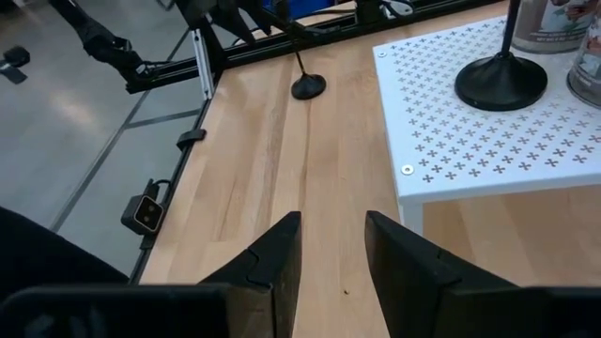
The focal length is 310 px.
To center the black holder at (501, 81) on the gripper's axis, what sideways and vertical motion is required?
15.3 centimeters right, 3.7 centimeters up.
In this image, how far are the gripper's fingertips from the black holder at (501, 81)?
22.8 centimeters.
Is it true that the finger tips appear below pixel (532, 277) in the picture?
No.
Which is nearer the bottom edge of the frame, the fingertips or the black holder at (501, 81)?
The fingertips.
